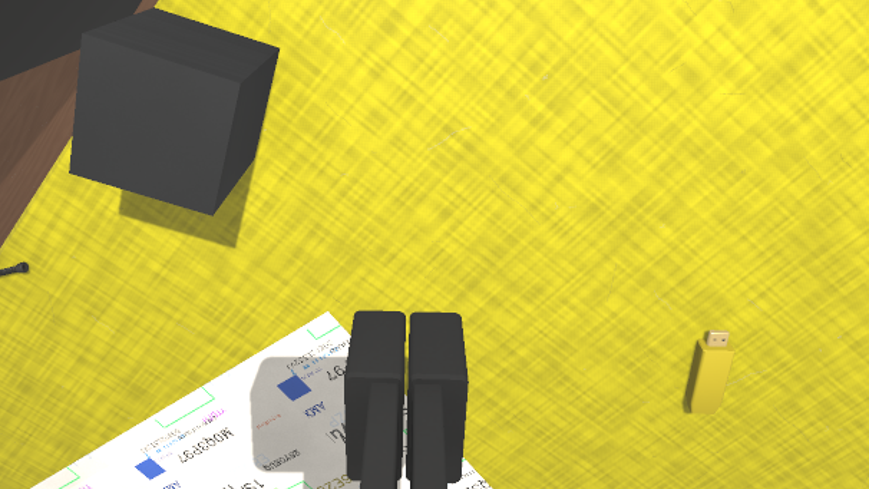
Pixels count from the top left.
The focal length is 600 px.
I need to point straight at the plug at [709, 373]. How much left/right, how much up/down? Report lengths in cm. right 12.9 centimetres, down 11.0 centimetres
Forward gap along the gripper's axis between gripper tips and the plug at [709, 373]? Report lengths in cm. 11.9 centimetres
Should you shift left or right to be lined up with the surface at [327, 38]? left
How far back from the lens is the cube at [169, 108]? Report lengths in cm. 18.1 centimetres
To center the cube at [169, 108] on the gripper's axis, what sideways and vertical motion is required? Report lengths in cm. left 7.3 centimetres, up 2.0 centimetres
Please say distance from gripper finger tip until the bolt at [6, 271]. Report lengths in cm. 23.4 centimetres
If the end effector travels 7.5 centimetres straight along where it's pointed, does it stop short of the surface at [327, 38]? yes
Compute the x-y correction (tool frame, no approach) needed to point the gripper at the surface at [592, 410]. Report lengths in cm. right 8.6 centimetres, down 14.2 centimetres
